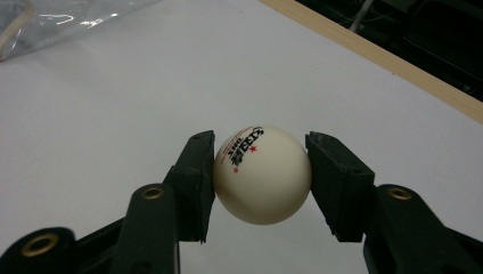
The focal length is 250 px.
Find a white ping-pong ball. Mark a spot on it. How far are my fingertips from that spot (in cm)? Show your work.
Where the fingertips would meet: pixel (260, 151), depth ≈ 11.2 cm
White ping-pong ball: pixel (262, 174), depth ≈ 8.4 cm
Forward = object depth - fingertip depth = 8.4 - 11.2 = -2.8 cm
Right of the fingertips ≈ -0.2 cm
Down from the fingertips ≈ 0.6 cm
Distance = √(forward² + right² + down²) = √((-2.8)² + (-0.2)² + 0.6²) = 2.9 cm
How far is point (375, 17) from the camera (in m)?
1.52
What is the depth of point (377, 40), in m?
1.51
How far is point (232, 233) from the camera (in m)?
0.20
